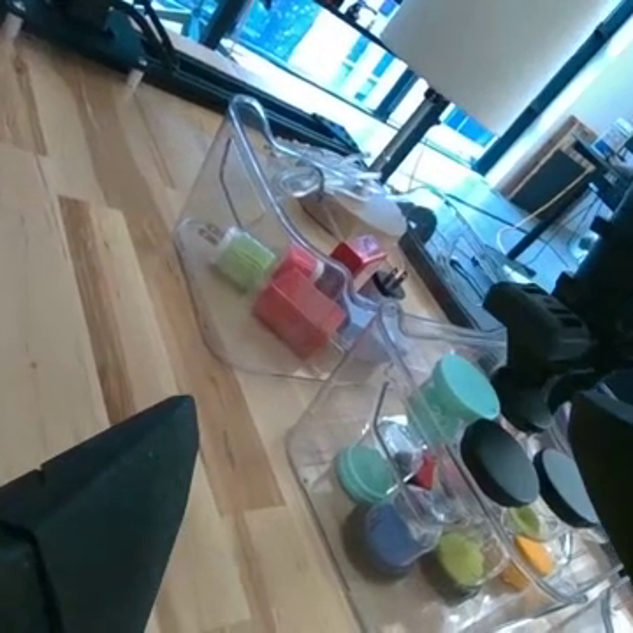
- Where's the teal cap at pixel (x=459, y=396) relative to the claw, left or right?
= right
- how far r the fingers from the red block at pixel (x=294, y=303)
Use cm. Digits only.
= 29.6
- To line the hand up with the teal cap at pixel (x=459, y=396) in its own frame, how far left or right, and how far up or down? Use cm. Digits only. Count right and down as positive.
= (5.1, 8.8)
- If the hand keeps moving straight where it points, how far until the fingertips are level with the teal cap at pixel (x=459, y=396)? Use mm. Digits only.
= 168
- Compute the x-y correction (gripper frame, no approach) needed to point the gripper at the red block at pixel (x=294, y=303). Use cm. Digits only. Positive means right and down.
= (-4.4, 7.6)
